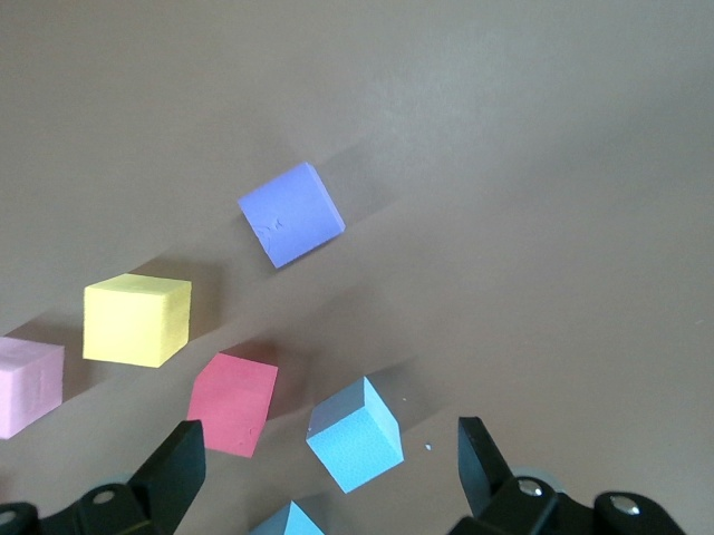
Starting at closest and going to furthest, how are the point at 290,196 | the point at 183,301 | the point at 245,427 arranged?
the point at 290,196, the point at 245,427, the point at 183,301

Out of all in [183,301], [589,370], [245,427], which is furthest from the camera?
[589,370]

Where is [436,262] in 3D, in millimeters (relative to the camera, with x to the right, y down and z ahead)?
(69, -6, 390)

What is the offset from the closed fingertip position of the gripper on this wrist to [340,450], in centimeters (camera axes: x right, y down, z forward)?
(-0.5, 9.1, 19.2)

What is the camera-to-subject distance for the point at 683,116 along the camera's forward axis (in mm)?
365

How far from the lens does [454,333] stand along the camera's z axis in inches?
15.77

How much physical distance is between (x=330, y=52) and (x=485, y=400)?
13.53 inches

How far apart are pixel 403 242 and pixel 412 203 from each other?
0.116 feet

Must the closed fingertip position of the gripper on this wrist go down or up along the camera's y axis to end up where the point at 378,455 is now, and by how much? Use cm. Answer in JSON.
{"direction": "down", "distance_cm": 9.5}

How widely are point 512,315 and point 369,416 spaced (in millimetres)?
160

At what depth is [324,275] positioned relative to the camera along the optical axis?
15.49 inches

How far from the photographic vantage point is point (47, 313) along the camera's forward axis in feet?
1.319

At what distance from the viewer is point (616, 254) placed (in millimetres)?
386

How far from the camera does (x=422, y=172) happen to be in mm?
376

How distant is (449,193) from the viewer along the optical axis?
1.243 feet

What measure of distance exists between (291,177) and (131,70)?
0.593ft

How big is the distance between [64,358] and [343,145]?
0.333 metres

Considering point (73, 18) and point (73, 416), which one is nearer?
point (73, 18)

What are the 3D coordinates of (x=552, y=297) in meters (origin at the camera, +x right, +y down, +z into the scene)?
(0.177, 0.025, 0.394)

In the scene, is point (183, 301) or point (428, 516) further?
point (428, 516)

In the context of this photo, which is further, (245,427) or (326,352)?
(326,352)

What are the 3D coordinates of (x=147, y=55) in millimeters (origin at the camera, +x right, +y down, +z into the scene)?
(-179, -181, 362)

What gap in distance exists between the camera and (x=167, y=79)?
0.365 meters

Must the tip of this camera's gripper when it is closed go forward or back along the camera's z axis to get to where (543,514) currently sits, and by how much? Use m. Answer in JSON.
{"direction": "back", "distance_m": 0.069}

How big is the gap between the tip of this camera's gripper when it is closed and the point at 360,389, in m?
0.229

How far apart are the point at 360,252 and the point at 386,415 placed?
0.494 feet

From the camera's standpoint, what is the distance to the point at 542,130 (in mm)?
369
